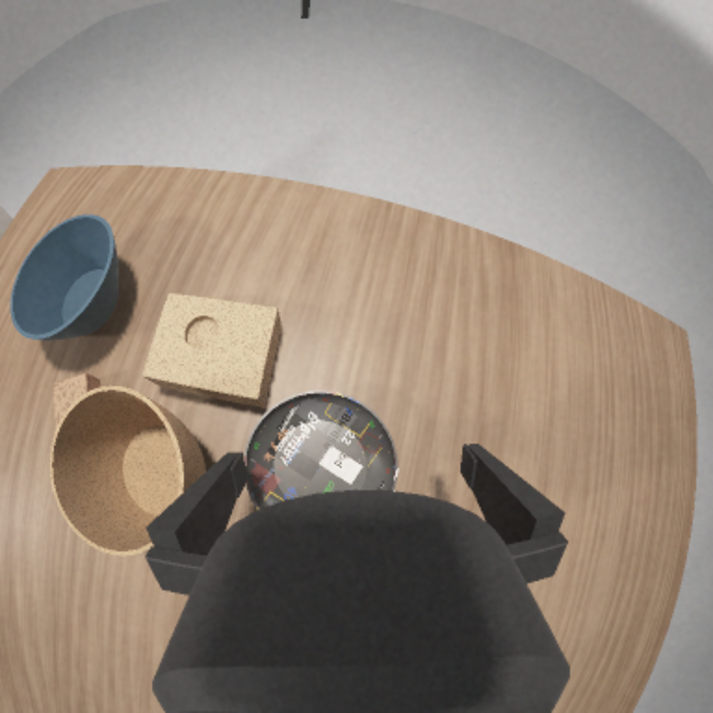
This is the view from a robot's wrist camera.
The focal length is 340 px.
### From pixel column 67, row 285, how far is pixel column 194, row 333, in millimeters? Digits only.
150

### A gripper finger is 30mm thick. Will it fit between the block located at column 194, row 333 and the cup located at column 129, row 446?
nope

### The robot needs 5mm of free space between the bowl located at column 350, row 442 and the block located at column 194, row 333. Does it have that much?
yep

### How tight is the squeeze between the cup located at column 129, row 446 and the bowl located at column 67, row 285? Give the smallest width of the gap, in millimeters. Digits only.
62

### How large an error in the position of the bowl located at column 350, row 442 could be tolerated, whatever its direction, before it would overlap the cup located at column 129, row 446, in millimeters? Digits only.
22

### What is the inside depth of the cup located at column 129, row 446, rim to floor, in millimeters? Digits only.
62

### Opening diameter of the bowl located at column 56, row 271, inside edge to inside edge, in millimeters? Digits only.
97

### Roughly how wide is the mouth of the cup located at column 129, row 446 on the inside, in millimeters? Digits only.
78

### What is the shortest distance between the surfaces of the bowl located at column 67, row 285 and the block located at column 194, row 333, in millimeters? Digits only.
45

